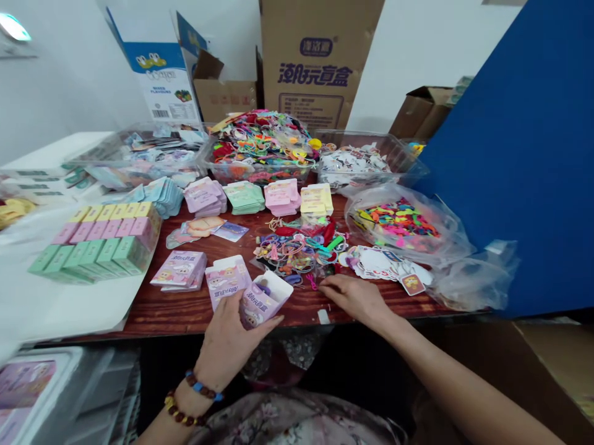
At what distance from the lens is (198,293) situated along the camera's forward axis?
1.206 ft

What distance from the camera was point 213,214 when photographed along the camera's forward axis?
52.9cm

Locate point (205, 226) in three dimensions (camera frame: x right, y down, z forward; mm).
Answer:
(-243, 14, 503)

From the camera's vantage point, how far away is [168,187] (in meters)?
0.519

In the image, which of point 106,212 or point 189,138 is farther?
point 189,138

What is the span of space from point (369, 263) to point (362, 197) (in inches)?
8.28

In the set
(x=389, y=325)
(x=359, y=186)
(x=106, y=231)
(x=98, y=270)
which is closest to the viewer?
(x=389, y=325)

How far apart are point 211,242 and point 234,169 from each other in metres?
0.291

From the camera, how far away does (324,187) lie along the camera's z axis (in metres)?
0.573

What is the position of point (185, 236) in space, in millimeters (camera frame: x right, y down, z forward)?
(-280, 46, 475)

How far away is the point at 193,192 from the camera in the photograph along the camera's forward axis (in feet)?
1.728

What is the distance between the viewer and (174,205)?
0.515 metres

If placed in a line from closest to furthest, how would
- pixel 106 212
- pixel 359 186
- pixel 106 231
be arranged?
1. pixel 106 231
2. pixel 106 212
3. pixel 359 186

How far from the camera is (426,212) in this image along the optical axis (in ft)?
1.625

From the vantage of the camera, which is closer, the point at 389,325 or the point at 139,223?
the point at 389,325

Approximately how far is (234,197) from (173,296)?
336 mm

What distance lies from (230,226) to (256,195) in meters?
0.132

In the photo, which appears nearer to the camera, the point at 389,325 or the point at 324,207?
the point at 389,325

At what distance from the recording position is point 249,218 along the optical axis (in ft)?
1.795

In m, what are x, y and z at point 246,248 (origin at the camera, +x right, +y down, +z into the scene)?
(-0.121, 0.084, 0.460)

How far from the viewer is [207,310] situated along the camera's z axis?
1.118 feet

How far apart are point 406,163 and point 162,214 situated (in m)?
0.802

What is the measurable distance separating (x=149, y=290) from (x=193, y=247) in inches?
5.51
